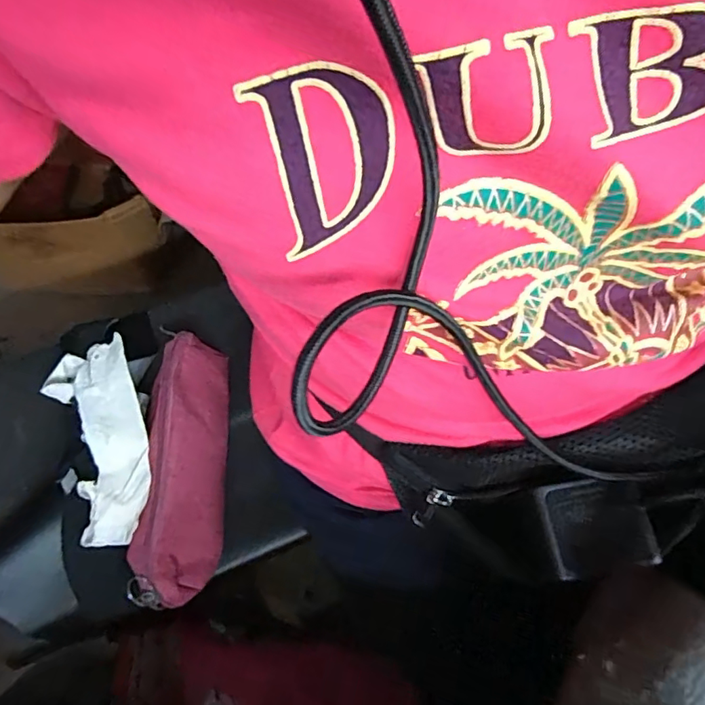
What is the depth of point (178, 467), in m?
0.433
